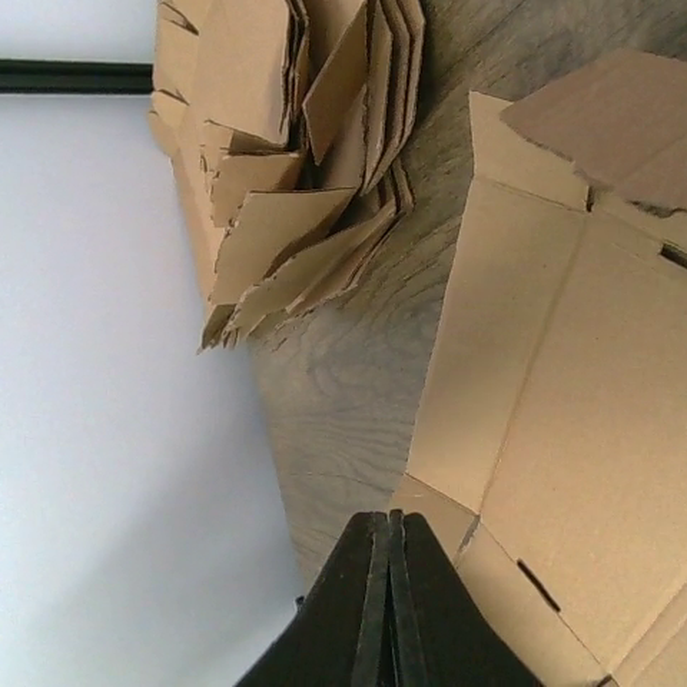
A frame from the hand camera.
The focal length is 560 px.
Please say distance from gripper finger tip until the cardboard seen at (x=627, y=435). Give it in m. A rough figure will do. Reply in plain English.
That's about 0.15 meters.
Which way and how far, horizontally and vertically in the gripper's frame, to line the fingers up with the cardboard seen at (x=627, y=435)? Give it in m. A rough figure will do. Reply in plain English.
Move the gripper 0.09 meters to the right and 0.05 meters down.
